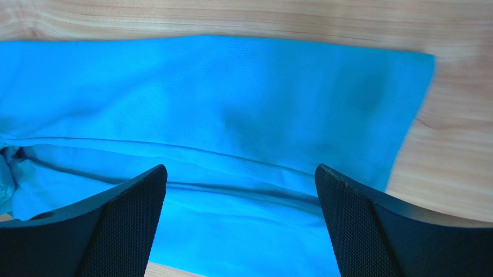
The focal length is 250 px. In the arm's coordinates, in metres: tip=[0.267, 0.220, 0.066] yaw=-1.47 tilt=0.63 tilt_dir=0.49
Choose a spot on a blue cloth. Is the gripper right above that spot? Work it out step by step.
Blue cloth: pixel (240, 110)
Going straight down, the gripper lands at: (260, 140)
Gap right in the image ≈ -0.017 m
Gap up in the image ≈ 0.024 m
Image right, in the arm's axes = (cos(yaw), sin(yaw)) = (cos(-1.47), sin(-1.47)) = (0.101, -0.995)
Image up, in the arm's axes = (-sin(yaw), cos(yaw)) = (0.995, 0.101)
Move = gap right × image right + gap up × image up = -0.017 × (0.101, -0.995) + 0.024 × (0.995, 0.101) = (0.022, 0.019) m
New position = tip + move = (0.267, 0.220) + (0.022, 0.019) = (0.289, 0.239) m
Distance to move = √(0.022² + 0.019²) = 0.029 m
Lined up (within 0.02 m)? 0.029 ≥ 0.02, so no
